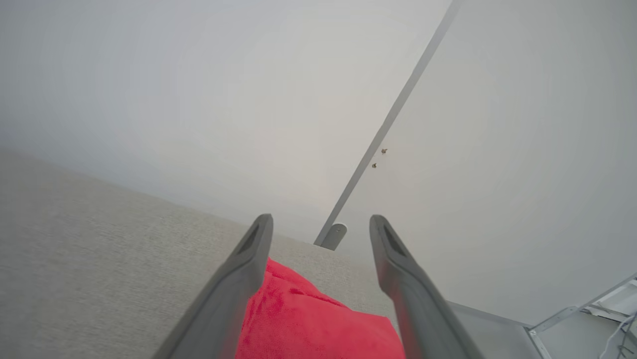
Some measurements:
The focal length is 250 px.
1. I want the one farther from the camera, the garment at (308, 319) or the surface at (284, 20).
the surface at (284, 20)
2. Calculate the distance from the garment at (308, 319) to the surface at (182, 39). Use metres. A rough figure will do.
0.42 metres
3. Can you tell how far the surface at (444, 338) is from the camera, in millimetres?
60 millimetres
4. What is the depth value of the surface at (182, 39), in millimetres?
357 millimetres
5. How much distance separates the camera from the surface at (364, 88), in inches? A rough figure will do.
15 inches
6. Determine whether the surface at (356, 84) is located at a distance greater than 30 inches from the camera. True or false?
false
